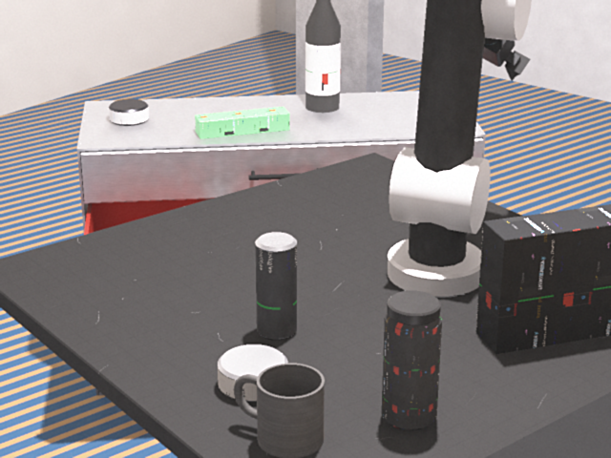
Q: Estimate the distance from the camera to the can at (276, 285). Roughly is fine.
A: 1.6 meters
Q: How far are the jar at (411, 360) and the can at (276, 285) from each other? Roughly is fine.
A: 0.3 meters
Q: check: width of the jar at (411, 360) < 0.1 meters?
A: Yes
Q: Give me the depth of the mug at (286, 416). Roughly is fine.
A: 1.3 meters
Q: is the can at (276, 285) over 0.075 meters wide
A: No
